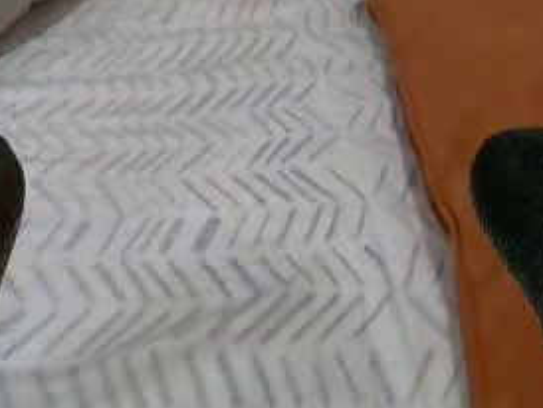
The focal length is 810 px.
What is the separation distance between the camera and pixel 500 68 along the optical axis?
0.48 m

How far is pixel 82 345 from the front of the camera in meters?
0.45

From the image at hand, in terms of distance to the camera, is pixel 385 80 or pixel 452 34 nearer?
pixel 452 34

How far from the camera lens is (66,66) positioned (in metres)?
0.64

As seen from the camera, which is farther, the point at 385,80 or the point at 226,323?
the point at 385,80

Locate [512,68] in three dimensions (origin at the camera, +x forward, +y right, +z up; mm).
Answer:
(476, 140, 79)

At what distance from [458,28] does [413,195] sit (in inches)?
4.42

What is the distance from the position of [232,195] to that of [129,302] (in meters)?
0.10

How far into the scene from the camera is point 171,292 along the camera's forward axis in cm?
47.3

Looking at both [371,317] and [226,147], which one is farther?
[226,147]

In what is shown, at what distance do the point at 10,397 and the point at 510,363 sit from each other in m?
0.25

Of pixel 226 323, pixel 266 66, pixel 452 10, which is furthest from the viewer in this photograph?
pixel 266 66

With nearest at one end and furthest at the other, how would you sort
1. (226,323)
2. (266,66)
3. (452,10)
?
(226,323), (452,10), (266,66)

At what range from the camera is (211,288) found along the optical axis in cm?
47.6

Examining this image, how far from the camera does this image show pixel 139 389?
434mm

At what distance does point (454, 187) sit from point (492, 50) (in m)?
0.10

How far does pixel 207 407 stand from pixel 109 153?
20.5 cm

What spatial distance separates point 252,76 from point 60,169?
17.2cm

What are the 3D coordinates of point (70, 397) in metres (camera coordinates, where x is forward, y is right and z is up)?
(0.429, -0.105, -0.100)

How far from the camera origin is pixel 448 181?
0.46 meters

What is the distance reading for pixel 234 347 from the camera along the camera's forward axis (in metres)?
0.45

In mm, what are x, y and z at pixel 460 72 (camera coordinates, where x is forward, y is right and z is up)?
(499, 116, 81)

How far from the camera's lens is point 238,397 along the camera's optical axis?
0.43m
